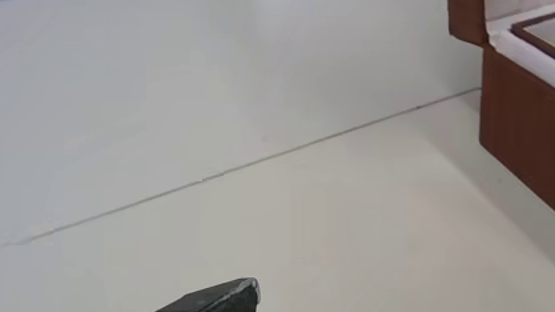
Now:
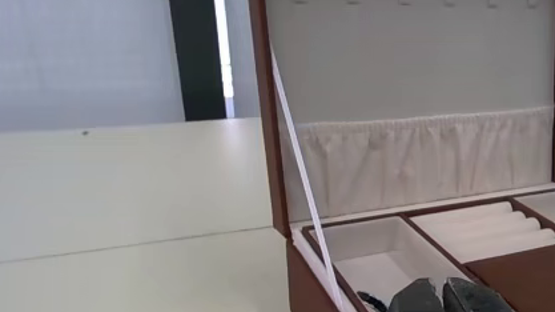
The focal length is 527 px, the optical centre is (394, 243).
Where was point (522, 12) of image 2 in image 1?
out of view
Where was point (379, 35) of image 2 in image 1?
out of view
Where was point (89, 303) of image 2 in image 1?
[227, 163]
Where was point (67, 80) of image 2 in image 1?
out of view
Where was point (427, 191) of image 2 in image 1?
out of view
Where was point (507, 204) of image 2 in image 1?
out of view
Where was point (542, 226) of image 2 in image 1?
out of view
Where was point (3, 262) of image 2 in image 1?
[96, 126]
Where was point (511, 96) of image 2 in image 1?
out of view
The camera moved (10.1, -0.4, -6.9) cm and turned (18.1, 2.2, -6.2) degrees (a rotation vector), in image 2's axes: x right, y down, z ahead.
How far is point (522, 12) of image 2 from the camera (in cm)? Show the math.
In image 1: out of view, so can't triangulate
Estimated depth ≈ 36.7 cm
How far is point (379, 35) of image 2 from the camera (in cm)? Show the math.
In image 1: out of view, so can't triangulate
Estimated depth ≈ 33.0 cm
